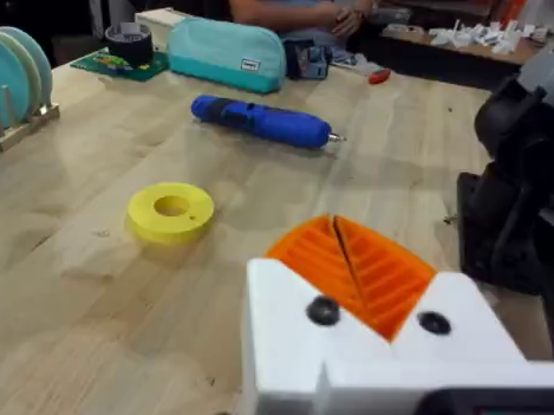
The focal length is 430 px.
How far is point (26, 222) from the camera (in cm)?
44.2
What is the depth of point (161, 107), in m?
0.697
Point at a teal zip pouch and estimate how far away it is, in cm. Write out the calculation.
Location: (225, 51)
Edge pixels: (222, 83), (232, 22)
Size in pixels = sqrt((232 - 222)**2 + (83 - 22)**2) = 62 px
Real size ~ 10.6 cm
Depth = focal length * real size / size in pixels = 430 * 10.6 / 62 = 73.5 cm
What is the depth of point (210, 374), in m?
0.314
